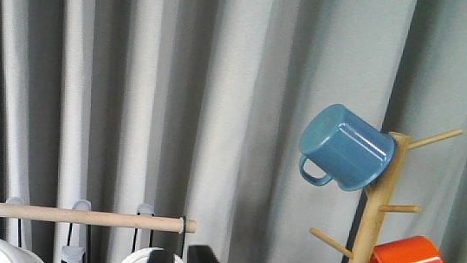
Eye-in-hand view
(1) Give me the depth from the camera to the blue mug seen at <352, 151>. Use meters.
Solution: 0.428
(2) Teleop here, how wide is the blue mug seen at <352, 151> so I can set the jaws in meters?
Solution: 0.093
